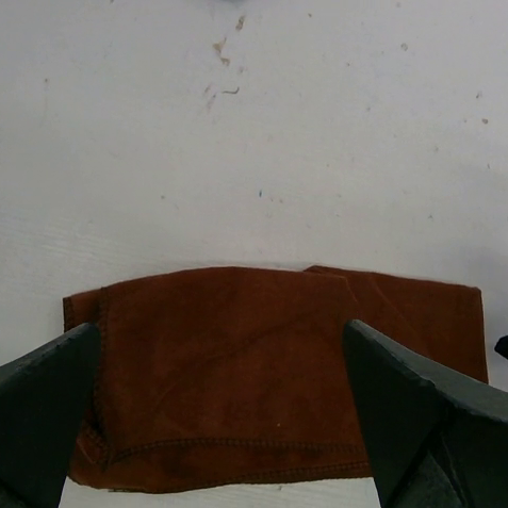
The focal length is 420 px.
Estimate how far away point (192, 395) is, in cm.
28.8
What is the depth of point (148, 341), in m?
0.289
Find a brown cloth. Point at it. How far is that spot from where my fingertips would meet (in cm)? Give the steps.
Where the fingertips would meet: pixel (221, 327), depth: about 14.8 cm
Brown cloth: pixel (222, 389), depth: about 29.4 cm
Forward = object depth - fingertip depth = 29.4 - 14.8 = 14.6 cm
Right of the fingertips: about -0.8 cm
Down from the fingertips: about 6.8 cm
Total distance = sqrt(forward^2 + right^2 + down^2) = sqrt(14.6^2 + (-0.8)^2 + 6.8^2) = 16.1 cm
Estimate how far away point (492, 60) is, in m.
0.420
